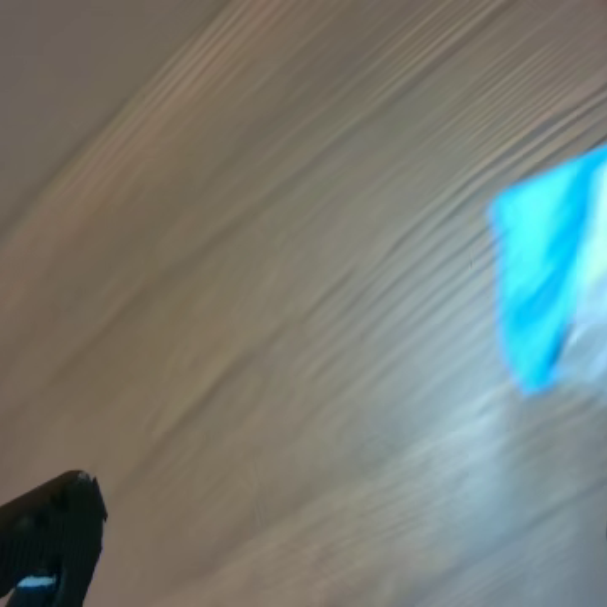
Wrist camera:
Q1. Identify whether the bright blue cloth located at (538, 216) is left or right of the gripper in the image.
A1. Right, that's it.

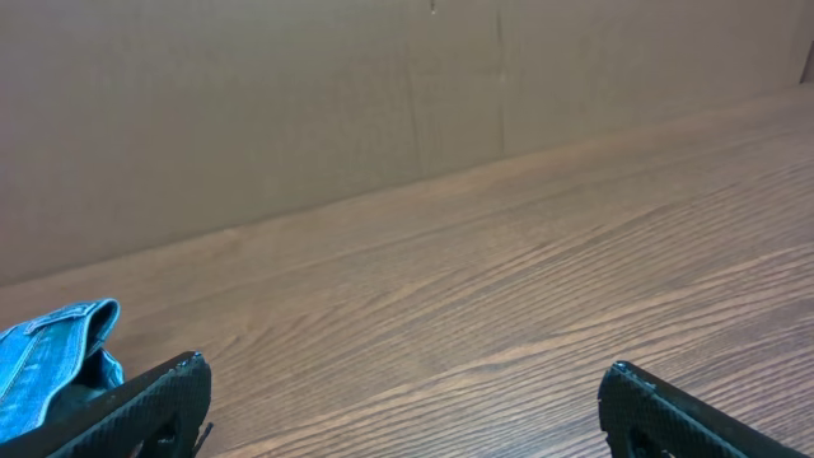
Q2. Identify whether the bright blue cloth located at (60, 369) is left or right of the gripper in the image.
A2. Left, that's it.

